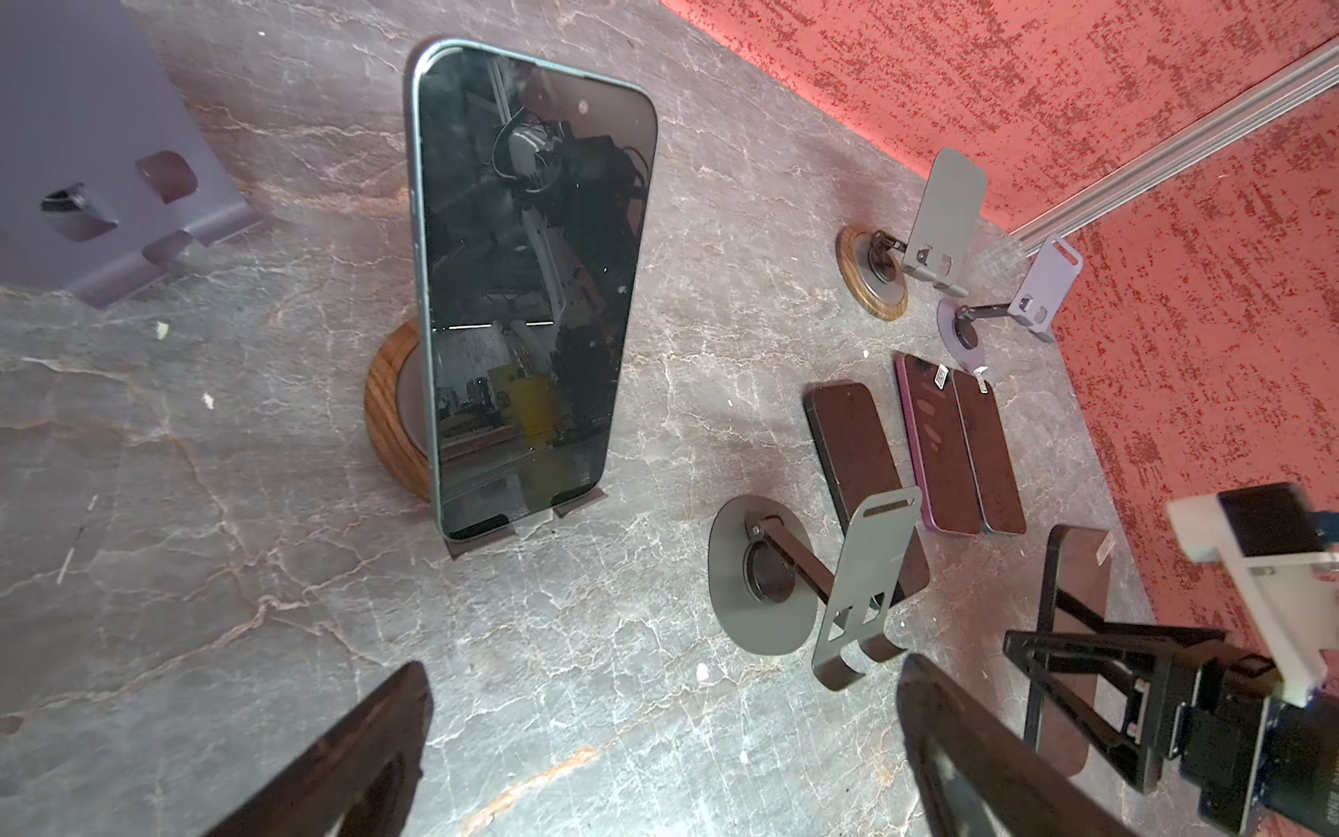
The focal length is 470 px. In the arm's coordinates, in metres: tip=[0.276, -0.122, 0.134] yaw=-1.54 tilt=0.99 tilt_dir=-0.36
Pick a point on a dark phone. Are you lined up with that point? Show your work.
Dark phone: at (528, 290)
Spot straight below the gripper: (504, 664)
Gap right in the image ≈ -0.030 m (measured parallel to the ground, though from here the point appears right of the landing spot)
Gap up in the image ≈ 0.100 m
Image right, in the arm's axes = (cos(yaw), sin(yaw)) = (cos(-1.54), sin(-1.54)) = (0.031, -1.000)
Image up, in the arm's axes = (-sin(yaw), cos(yaw)) = (1.000, 0.031)
Move = gap right · image right + gap up · image up = -0.030 · (0.031, -1.000) + 0.100 · (1.000, 0.031) = (0.099, 0.033) m
Goal = tip + move = (0.276, -0.122) + (0.099, 0.033) = (0.375, -0.089) m
Length of the move = √(0.099² + 0.033²) = 0.104 m
Lined up (within 0.02 m)? 0.104 ≥ 0.02, so no
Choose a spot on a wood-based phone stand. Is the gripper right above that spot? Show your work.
Wood-based phone stand: at (395, 413)
Spot straight below the gripper: (504, 664)
Gap right in the image ≈ -0.058 m
Gap up in the image ≈ 0.089 m
Image right, in the arm's axes = (cos(yaw), sin(yaw)) = (cos(-1.54), sin(-1.54)) = (0.031, -1.000)
Image up, in the arm's axes = (-sin(yaw), cos(yaw)) = (1.000, 0.031)
Move = gap right · image right + gap up · image up = -0.058 · (0.031, -1.000) + 0.089 · (1.000, 0.031) = (0.087, 0.061) m
Goal = tip + move = (0.276, -0.122) + (0.087, 0.061) = (0.363, -0.061) m
Length of the move = √(0.087² + 0.061²) = 0.106 m
Lined up (within 0.02 m)? 0.106 ≥ 0.02, so no
